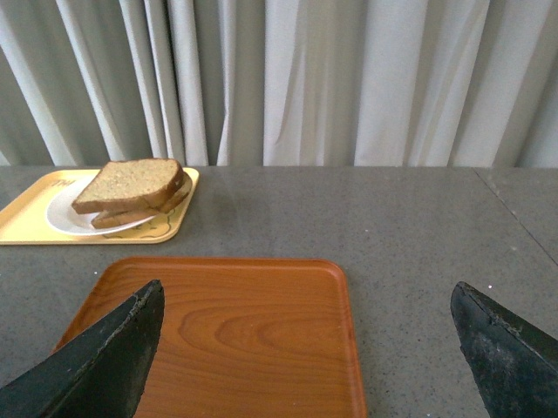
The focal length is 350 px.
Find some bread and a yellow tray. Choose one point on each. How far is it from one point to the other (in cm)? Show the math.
Bread: at (136, 185), depth ≈ 50.0 cm
Yellow tray: at (23, 226), depth ≈ 55.2 cm
Gap in the image plane ≈ 21.3 cm
Depth gap = 55.2 − 50.0 = 5.2 cm
Distance = √(gap in the image plane² + depth gap²) = √(21.3² + 5.2²) = 21.9 cm
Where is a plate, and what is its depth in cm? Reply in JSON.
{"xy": [61, 217], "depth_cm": 53.1}
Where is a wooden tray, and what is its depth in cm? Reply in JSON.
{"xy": [256, 343], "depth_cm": 36.2}
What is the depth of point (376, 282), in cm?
43.5
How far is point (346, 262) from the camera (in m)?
0.466
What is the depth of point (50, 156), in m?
0.743
